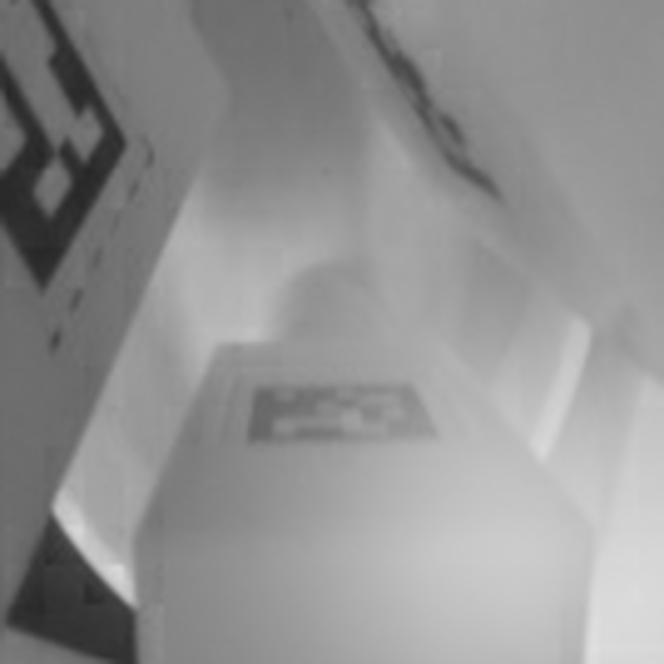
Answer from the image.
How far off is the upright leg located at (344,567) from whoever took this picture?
2.6 inches.

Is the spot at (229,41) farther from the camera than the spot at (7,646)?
No.

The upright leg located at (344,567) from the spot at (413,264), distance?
3.0 inches.

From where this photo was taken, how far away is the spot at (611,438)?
4.8 inches.

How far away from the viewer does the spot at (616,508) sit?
4.9 inches.

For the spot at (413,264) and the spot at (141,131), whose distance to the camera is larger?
The spot at (413,264).

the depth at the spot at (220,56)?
5.1 inches.

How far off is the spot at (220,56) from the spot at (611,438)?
2.8 inches.

